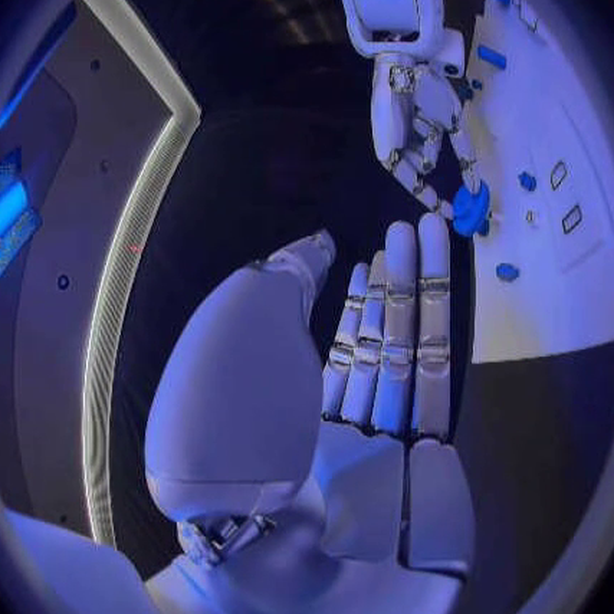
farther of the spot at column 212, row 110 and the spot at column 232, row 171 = the spot at column 212, row 110
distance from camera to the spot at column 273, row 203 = 31 inches
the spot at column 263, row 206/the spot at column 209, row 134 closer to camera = the spot at column 263, row 206
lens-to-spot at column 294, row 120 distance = 33 inches
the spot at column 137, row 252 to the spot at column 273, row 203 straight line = 39 inches
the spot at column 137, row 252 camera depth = 38 inches
